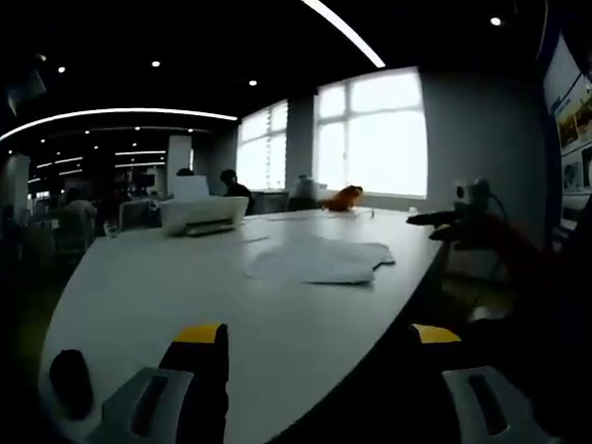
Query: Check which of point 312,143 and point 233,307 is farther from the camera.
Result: Point 312,143
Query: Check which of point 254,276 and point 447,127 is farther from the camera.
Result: Point 447,127
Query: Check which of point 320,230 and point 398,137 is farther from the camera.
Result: Point 398,137
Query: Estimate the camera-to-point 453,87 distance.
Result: 1.58 metres
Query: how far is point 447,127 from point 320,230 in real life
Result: 2.09 metres
